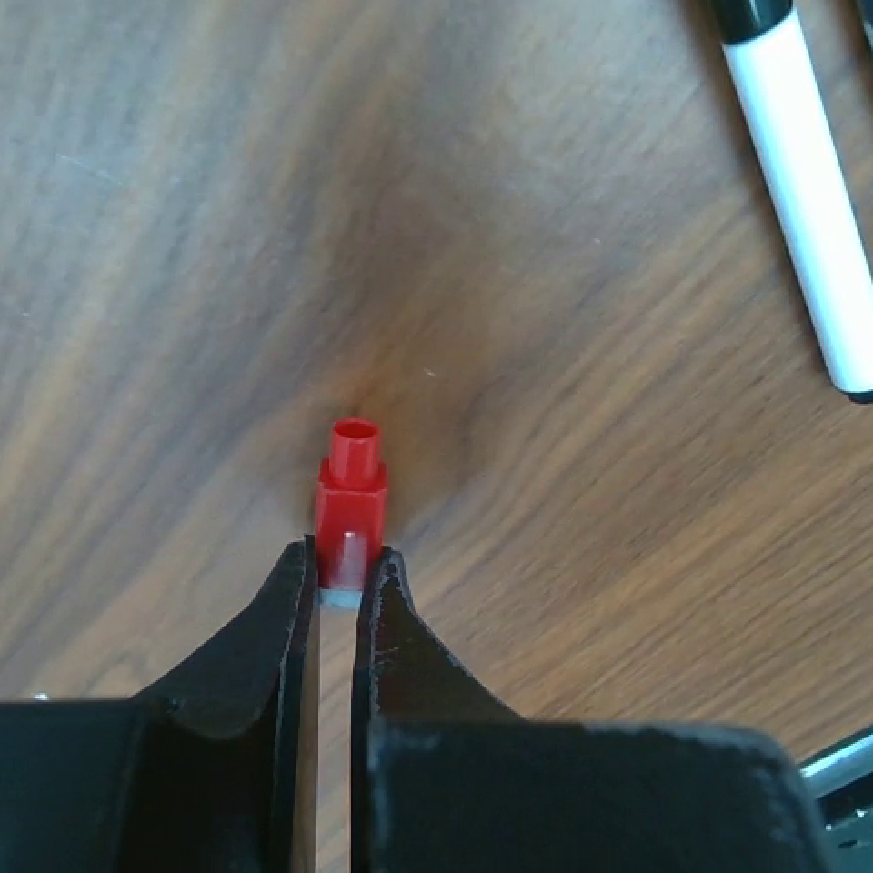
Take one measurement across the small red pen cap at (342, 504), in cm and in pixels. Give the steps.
Real span ≈ 1.3 cm
Edge pixels: (315, 504), (386, 504)
Span in pixels = 386 − 315 = 71 px
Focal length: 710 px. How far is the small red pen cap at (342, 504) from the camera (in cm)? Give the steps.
Distance from the camera = focal length × real span / span in pixels = 710 × 1.3 / 71 = 13.0 cm
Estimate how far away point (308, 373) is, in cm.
13.2
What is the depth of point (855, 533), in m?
0.157
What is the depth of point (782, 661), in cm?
18.2
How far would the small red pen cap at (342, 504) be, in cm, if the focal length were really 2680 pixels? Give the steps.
Distance from the camera = focal length × real span / span in pixels = 2680 × 1.3 / 71 = 49.1 cm
